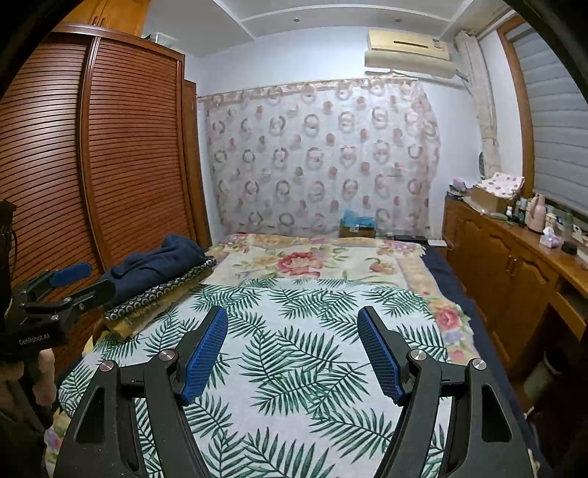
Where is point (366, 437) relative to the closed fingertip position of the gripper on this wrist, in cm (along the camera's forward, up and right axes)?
(7.9, -19.6, 8.9)

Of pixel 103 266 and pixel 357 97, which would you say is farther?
pixel 357 97

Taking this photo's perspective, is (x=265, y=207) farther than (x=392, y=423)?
Yes

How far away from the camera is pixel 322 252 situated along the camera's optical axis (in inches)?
53.92

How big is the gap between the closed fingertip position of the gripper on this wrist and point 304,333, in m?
0.297

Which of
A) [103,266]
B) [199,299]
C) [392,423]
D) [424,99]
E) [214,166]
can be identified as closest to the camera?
[392,423]

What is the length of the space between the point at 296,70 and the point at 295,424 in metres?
2.352

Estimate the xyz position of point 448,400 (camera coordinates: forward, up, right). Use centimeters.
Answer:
(22.2, -21.2, 22.0)

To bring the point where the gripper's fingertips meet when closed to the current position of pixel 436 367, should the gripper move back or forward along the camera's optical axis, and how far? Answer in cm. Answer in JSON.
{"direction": "back", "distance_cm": 6.2}

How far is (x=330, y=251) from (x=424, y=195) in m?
1.181

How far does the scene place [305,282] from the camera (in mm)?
575

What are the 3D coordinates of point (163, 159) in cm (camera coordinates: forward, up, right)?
(105.5, 51.6, -73.2)

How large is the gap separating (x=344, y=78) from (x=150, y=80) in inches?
62.31

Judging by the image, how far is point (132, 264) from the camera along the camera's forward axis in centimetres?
44.3

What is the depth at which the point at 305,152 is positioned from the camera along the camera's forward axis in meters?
1.946

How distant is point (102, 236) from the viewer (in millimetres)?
713

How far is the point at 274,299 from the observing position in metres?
0.511

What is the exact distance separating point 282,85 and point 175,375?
2.279 m

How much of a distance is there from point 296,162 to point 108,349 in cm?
199.9

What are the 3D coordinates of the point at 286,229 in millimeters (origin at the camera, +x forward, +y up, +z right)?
(2273, 226, -87)

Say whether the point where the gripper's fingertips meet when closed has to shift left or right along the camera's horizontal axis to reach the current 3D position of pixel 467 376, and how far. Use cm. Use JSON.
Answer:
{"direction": "right", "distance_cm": 6.5}

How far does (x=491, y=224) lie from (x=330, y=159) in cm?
144.0

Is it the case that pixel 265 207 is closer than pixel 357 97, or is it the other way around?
pixel 357 97

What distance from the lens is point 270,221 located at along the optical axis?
2277mm

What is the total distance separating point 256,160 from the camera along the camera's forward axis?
206.2 centimetres

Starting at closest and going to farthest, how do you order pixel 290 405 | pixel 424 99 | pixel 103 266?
pixel 290 405, pixel 103 266, pixel 424 99

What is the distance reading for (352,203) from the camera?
80.30 inches
